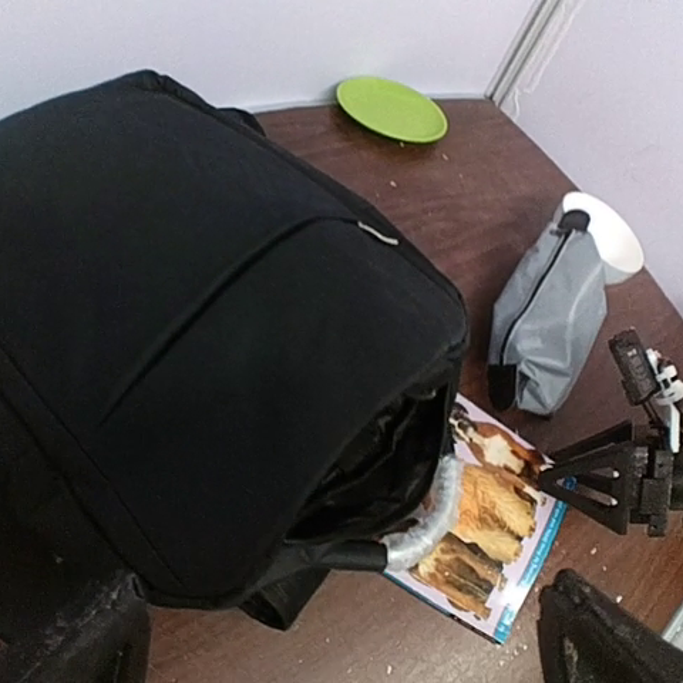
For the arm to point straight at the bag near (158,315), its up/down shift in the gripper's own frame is 1.0 cm up.
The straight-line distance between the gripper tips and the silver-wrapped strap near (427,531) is 20.7 cm.
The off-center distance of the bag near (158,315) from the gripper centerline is 9.5 cm to the left.
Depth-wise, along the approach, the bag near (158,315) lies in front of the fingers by 15.6 cm.
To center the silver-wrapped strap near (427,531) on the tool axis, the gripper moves 5.3 cm to the right and 13.0 cm down.
